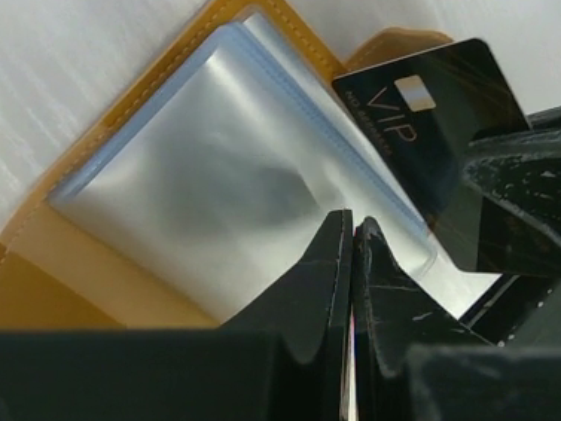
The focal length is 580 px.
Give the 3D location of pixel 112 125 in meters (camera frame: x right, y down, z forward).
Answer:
(-0.043, -0.022, 0.153)

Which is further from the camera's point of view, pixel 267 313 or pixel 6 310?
pixel 6 310

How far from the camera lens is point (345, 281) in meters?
0.100

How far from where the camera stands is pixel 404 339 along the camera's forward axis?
0.075 metres

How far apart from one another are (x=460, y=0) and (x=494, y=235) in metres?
0.080

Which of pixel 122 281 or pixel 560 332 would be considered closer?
pixel 122 281

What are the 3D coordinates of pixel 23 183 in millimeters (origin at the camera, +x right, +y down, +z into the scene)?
(-63, -7, 150)

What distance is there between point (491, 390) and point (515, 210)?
0.428 ft

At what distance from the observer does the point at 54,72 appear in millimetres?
147

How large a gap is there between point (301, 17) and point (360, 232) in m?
0.074

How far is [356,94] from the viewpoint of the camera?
16.6cm

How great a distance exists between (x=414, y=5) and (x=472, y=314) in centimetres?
11.6

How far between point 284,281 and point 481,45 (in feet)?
0.243

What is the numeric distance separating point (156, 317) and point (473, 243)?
0.099 m

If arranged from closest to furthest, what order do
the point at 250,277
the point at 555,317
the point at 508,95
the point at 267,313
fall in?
1. the point at 267,313
2. the point at 508,95
3. the point at 250,277
4. the point at 555,317

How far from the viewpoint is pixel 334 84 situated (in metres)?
0.171

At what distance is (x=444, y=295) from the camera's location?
8.16 inches

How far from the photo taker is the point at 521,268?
0.576ft

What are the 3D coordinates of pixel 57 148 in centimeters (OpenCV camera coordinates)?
(-5.5, -1.6, 15.1)

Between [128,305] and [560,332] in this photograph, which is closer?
[128,305]

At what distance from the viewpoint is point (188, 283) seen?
155 millimetres

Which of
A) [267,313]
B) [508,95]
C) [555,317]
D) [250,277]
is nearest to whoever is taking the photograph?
[267,313]

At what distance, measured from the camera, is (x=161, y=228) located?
5.81 inches
